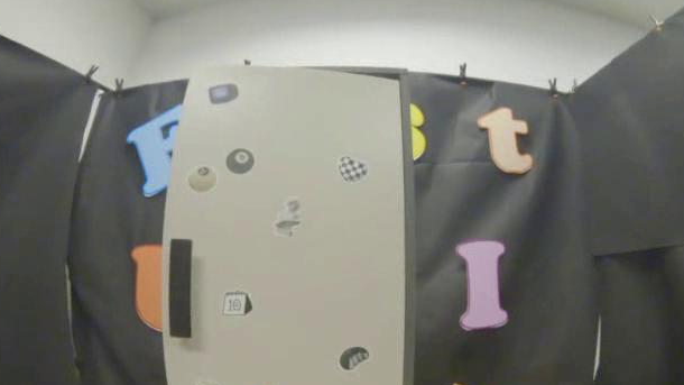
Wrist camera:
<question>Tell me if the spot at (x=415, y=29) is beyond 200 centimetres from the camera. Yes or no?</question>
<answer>no</answer>
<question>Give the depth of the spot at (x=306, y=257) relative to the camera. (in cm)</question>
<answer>44.0 centimetres</answer>
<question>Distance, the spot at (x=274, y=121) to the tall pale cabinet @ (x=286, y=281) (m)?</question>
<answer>0.240 metres</answer>
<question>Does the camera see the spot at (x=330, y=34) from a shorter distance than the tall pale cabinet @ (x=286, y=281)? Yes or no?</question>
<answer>no</answer>
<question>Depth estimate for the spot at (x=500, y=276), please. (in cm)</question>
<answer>100.6 centimetres</answer>
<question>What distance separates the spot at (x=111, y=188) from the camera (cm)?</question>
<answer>108.4 centimetres</answer>
